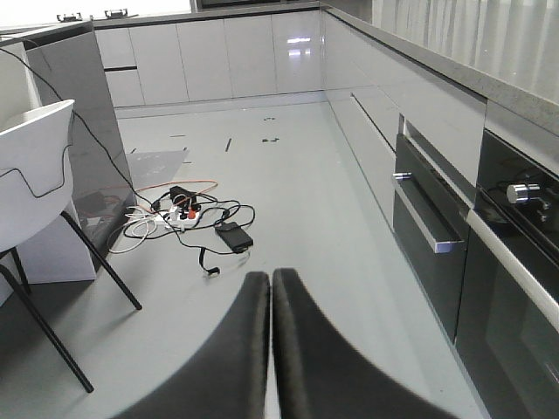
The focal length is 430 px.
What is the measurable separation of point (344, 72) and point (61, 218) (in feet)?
5.667

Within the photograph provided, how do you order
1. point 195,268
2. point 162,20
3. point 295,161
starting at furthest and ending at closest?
point 162,20 → point 295,161 → point 195,268

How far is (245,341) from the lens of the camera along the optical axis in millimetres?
80

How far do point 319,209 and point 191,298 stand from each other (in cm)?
79.0

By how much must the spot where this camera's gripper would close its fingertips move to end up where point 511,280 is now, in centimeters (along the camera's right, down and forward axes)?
(44.5, 13.5, 68.3)

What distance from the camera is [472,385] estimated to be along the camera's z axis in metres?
1.088

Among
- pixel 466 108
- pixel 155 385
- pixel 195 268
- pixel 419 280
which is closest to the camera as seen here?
pixel 466 108

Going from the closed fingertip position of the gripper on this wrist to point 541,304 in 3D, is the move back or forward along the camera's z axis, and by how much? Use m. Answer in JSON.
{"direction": "forward", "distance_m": 0.521}

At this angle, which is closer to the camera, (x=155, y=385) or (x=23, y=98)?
(x=155, y=385)

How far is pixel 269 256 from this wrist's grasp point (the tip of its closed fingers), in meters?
1.640

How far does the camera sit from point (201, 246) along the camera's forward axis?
6.088ft

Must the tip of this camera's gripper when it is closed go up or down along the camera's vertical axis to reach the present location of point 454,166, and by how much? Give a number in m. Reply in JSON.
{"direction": "up", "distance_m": 0.088}

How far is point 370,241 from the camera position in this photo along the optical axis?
1.783 meters

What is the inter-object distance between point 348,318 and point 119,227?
1.185 meters

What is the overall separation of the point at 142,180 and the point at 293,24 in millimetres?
1825

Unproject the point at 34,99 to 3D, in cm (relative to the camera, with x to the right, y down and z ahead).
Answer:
(-76.3, -29.7, 140.5)

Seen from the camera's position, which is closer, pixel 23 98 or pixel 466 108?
pixel 466 108

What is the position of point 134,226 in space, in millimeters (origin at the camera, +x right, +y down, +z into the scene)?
(-647, 166, 2051)

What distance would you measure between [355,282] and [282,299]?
151.6cm

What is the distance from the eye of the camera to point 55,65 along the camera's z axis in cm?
152.6

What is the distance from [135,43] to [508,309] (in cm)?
347.2

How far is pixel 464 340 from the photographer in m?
1.101

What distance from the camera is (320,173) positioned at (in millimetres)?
2440

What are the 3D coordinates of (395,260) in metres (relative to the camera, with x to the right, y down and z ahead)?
(0.476, 0.263, 1.649)

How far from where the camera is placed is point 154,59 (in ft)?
11.933

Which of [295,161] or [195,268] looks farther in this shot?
[295,161]

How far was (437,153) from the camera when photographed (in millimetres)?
1107
